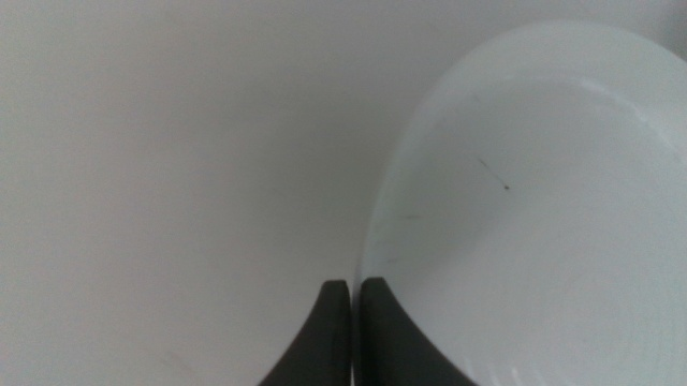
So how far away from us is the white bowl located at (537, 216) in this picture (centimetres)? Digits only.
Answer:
15.2
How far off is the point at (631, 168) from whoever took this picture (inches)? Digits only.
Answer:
6.2
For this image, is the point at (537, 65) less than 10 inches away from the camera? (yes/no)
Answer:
yes
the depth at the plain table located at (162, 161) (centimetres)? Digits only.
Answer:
27.6
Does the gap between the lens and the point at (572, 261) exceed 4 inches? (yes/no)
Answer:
yes
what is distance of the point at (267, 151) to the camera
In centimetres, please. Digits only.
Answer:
28.6
